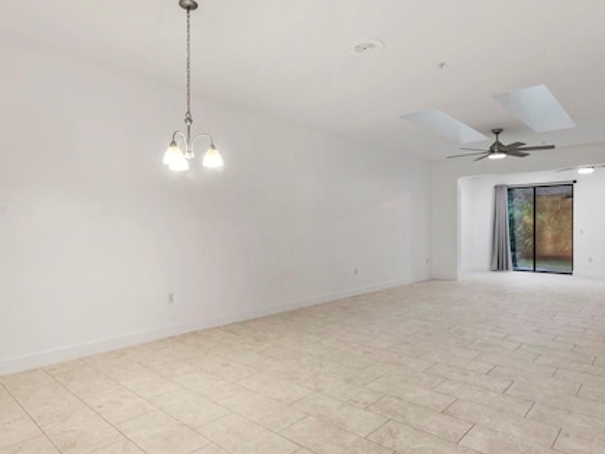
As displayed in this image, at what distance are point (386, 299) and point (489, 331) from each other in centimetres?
230

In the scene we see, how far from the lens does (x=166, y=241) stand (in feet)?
14.9

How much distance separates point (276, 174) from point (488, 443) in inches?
170

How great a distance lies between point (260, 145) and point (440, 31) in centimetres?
293

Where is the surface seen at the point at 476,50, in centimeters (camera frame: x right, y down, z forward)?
(159, -162, 368)

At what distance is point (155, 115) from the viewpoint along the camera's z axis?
175 inches

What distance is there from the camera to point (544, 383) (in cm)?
324

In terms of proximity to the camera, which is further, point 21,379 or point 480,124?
point 480,124

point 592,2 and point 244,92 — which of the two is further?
point 244,92

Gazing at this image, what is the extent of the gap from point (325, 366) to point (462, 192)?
29.1 feet

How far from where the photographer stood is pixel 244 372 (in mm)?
3510

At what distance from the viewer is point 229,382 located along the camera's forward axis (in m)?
3.28

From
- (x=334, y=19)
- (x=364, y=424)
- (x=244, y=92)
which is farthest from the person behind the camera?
(x=244, y=92)

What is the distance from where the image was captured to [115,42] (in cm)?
350

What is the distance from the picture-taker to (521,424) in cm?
257

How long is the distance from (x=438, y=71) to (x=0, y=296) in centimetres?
465

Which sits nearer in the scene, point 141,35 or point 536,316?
point 141,35

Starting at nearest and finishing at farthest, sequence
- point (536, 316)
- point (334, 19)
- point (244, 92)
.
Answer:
point (334, 19) → point (244, 92) → point (536, 316)

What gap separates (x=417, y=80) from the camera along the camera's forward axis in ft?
14.5

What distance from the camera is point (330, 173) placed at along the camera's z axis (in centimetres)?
685

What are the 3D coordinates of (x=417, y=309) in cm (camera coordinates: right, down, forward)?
(175, 127, 615)

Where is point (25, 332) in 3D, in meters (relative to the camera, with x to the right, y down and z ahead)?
(-2.48, 0.95, 3.51)

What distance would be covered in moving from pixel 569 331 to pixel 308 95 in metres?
4.26
